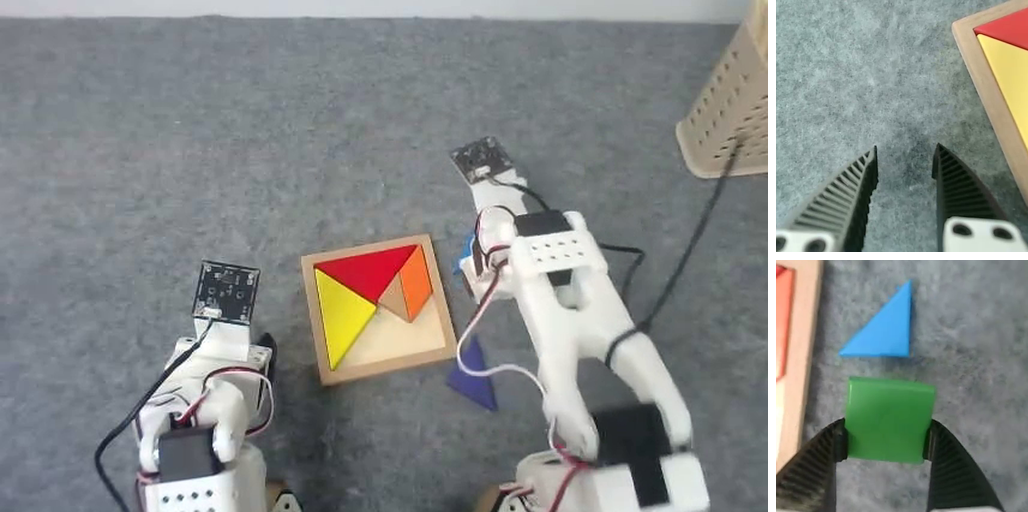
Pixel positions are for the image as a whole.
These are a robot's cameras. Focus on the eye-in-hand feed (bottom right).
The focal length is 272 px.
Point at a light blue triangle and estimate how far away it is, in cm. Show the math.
Position in the image: (884, 328)
Edge pixels: (873, 316), (909, 350)
Span in the image = sqrt((909 - 873)^2 + (350 - 316)^2) = 50 px
True span ≈ 2.3 cm
Depth = focal length * true span / span in the image = 272 * 2.3 / 50 = 12.5 cm
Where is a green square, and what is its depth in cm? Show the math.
Position in the image: (888, 420)
Edge pixels: (845, 416), (929, 423)
Span in the image = sqrt((929 - 845)^2 + (423 - 416)^2) = 84 px
True span ≈ 3.6 cm
Depth = focal length * true span / span in the image = 272 * 3.6 / 84 = 11.7 cm
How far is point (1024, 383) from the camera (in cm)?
14.3
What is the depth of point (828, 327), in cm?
13.5
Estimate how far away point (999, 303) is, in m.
0.132
